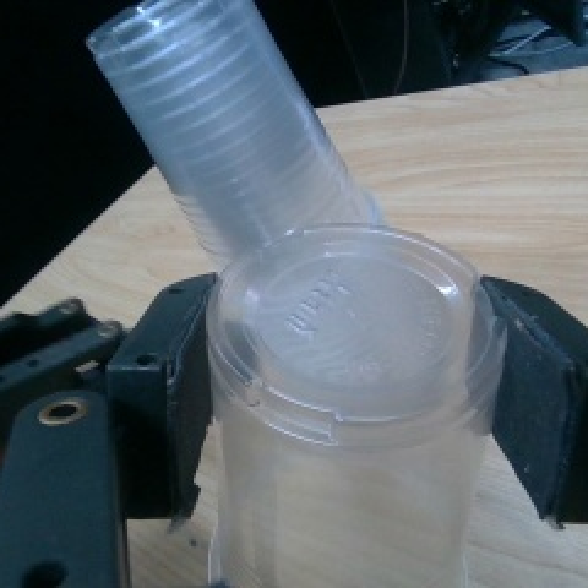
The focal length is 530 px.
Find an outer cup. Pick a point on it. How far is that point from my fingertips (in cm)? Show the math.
Where the fingertips would meet: at (335, 324), depth ≈ 11.2 cm
Outer cup: at (356, 336), depth ≈ 9.1 cm
Forward = object depth − fingertip depth = 9.1 − 11.2 = -2.1 cm
Right of the fingertips ≈ 0.2 cm
Down from the fingertips ≈ 0.1 cm
Distance = √(forward² + right² + down²) = √((-2.1)² + 0.2² + 0.1²) = 2.1 cm
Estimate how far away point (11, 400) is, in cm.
15.1
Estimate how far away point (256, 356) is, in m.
0.09
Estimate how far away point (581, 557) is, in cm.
17.0
